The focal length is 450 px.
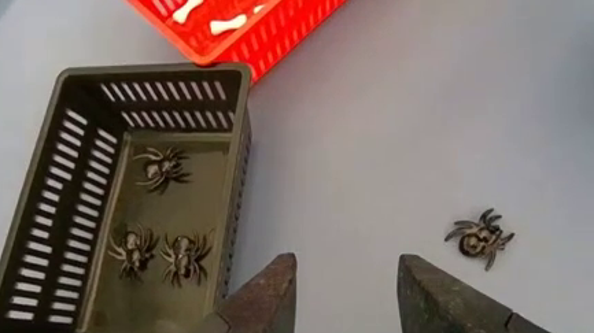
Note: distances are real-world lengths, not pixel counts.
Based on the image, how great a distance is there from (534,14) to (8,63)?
0.368 metres

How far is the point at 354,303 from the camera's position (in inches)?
8.80

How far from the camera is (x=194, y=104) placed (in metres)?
0.255

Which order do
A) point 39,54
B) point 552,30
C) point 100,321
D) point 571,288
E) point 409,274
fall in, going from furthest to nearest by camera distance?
1. point 39,54
2. point 552,30
3. point 100,321
4. point 571,288
5. point 409,274

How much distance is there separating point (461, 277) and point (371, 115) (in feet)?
0.340

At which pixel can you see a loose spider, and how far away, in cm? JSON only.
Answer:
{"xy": [479, 237], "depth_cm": 22.3}

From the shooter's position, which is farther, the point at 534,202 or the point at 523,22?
the point at 523,22

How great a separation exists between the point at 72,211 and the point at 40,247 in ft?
0.088

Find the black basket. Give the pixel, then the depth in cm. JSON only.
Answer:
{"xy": [129, 211], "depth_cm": 26.7}

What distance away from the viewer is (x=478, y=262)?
22.0 centimetres

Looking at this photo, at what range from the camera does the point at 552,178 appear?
0.754 ft

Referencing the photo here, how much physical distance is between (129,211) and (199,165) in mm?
51

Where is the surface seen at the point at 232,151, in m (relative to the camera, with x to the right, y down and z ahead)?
(-0.030, -0.007, 0.210)

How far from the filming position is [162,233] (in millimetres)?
257

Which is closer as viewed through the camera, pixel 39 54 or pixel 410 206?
pixel 410 206

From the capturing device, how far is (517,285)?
213 millimetres

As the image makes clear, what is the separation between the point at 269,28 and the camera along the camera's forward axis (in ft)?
0.815

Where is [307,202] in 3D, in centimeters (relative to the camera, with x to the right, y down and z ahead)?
(0.6, 2.0, 25.0)

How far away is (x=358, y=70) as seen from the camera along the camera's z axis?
0.909ft
